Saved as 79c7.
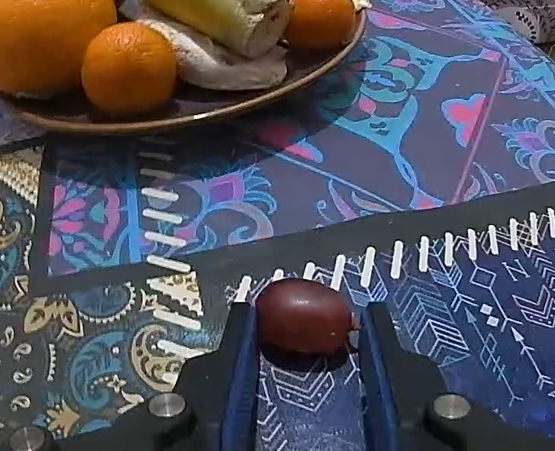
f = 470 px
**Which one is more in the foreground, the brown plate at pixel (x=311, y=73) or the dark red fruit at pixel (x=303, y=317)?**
In this photo, of the brown plate at pixel (x=311, y=73) and the dark red fruit at pixel (x=303, y=317), the one closer to the camera is the dark red fruit.

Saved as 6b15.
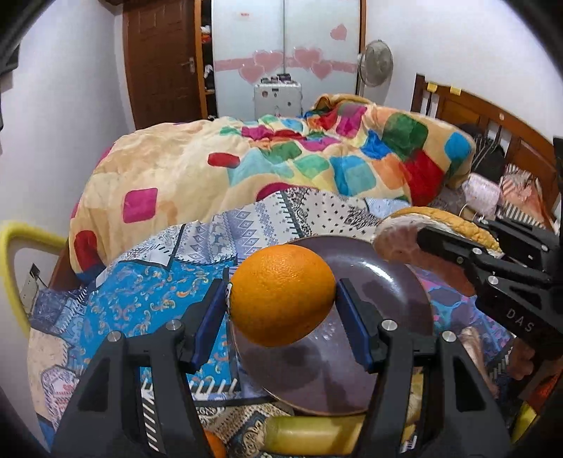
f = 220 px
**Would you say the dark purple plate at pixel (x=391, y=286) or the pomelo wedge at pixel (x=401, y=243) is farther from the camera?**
Of the two, the dark purple plate at pixel (x=391, y=286) and the pomelo wedge at pixel (x=401, y=243), the farther is the dark purple plate.

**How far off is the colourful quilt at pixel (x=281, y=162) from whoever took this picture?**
The camera's distance to the colourful quilt at pixel (x=281, y=162) comes out to 21.3 inches.

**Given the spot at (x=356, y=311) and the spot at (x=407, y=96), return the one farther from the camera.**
Between the spot at (x=407, y=96) and the spot at (x=356, y=311), the one that lies farther from the camera is the spot at (x=407, y=96).

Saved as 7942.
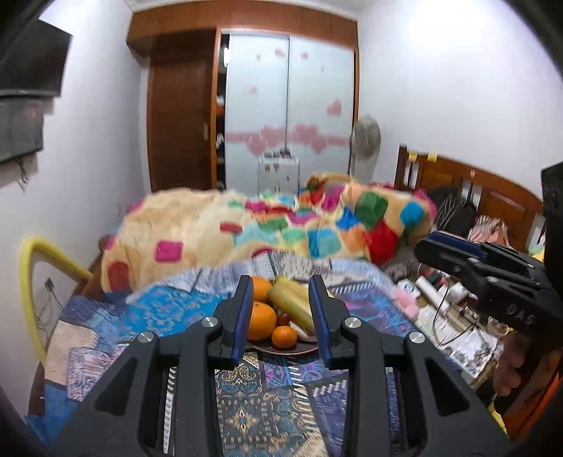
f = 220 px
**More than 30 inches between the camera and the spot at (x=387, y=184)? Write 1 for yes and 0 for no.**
1

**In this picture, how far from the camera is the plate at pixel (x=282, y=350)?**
From the viewpoint of this photo, the plate at pixel (x=282, y=350) is 11.0 inches away.

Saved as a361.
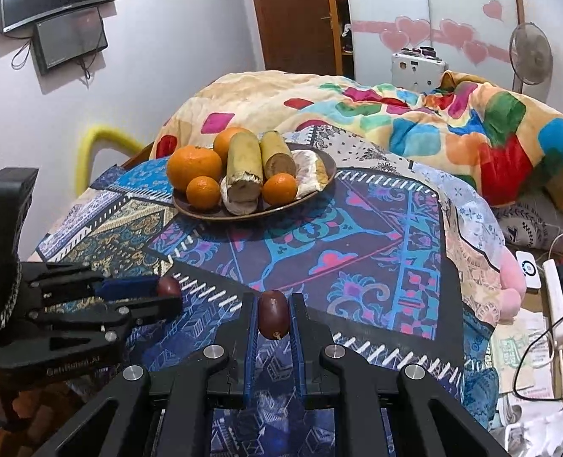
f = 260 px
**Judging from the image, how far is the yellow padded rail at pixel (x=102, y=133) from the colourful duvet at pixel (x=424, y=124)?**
The vector from the yellow padded rail at pixel (x=102, y=133) to the colourful duvet at pixel (x=424, y=124) has a length of 57.7 inches.

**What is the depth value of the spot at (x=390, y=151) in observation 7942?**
The distance from the camera to the spot at (x=390, y=151) in observation 7942 is 67.6 inches.

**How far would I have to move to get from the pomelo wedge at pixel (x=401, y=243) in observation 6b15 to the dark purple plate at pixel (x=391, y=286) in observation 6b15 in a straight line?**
The Euclidean distance from the pomelo wedge at pixel (x=401, y=243) in observation 6b15 to the dark purple plate at pixel (x=391, y=286) in observation 6b15 measures 3.1 inches.

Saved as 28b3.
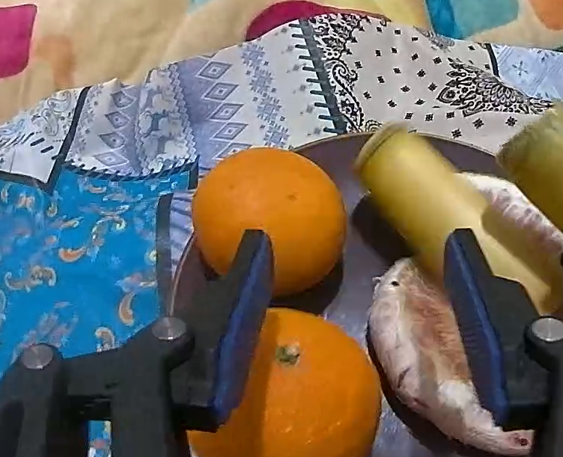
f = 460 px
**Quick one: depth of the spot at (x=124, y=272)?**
The distance from the camera to the spot at (x=124, y=272) is 8.5 inches.

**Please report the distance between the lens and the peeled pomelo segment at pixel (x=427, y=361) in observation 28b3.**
Seen from the camera, the peeled pomelo segment at pixel (x=427, y=361) in observation 28b3 lies at a depth of 6.3 inches.

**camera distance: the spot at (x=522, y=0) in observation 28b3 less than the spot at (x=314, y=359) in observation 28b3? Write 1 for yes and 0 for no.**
0

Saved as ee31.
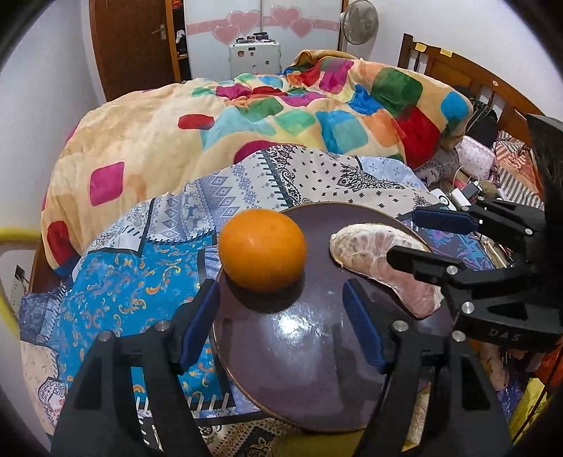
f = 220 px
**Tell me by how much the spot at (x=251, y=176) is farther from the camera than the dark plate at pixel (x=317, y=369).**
Taking the dark plate at pixel (x=317, y=369) as the reference, the spot at (x=251, y=176) is farther away by 7.1 inches.

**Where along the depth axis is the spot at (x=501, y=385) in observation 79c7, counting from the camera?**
In camera coordinates, the spot at (x=501, y=385) in observation 79c7 has a depth of 4.7 inches.

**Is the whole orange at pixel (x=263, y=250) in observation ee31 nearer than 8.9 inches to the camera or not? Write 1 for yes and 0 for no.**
1

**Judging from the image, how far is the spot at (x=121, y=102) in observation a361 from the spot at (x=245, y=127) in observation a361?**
Measured point to point, the spot at (x=121, y=102) in observation a361 and the spot at (x=245, y=127) in observation a361 are 44.0 inches apart.

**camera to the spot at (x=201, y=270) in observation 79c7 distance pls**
The depth at the spot at (x=201, y=270) in observation 79c7 is 5.7 inches.

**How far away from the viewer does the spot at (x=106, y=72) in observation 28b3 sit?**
Relative to the camera, the spot at (x=106, y=72) in observation 28b3 sits at a depth of 14.5 inches.

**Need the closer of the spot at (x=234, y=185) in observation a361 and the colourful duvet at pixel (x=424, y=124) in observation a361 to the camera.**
Out of the spot at (x=234, y=185) in observation a361 and the colourful duvet at pixel (x=424, y=124) in observation a361, closest to the camera is the spot at (x=234, y=185) in observation a361.

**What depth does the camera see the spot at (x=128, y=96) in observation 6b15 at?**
The spot at (x=128, y=96) in observation 6b15 is at a depth of 64.8 inches.

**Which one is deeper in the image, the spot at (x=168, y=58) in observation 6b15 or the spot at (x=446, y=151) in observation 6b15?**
In terms of distance to the camera, between the spot at (x=446, y=151) in observation 6b15 and the spot at (x=168, y=58) in observation 6b15 the larger belongs to the spot at (x=168, y=58) in observation 6b15.

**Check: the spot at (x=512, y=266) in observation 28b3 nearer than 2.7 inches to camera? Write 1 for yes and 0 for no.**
0

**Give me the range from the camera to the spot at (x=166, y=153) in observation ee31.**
The range from the camera to the spot at (x=166, y=153) in observation ee31 is 13.4 inches.

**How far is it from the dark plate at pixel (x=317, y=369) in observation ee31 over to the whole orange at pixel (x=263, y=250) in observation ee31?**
The distance of the dark plate at pixel (x=317, y=369) in observation ee31 from the whole orange at pixel (x=263, y=250) in observation ee31 is about 3.7 inches.

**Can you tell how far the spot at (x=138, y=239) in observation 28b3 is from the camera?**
Measured from the camera, the spot at (x=138, y=239) in observation 28b3 is 8.9 inches away.

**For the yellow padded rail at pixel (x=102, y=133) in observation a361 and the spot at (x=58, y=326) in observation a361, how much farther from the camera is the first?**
From the viewpoint, the yellow padded rail at pixel (x=102, y=133) in observation a361 is farther than the spot at (x=58, y=326) in observation a361 by approximately 39.8 inches.

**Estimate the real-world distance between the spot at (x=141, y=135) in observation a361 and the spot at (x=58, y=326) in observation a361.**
The Euclidean distance from the spot at (x=141, y=135) in observation a361 to the spot at (x=58, y=326) in observation a361 measures 63.3 inches.

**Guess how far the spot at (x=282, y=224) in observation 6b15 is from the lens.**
The picture puts the spot at (x=282, y=224) in observation 6b15 at a depth of 14.1 inches.

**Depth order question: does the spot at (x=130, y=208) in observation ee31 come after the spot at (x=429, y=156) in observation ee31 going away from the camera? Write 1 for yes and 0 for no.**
0

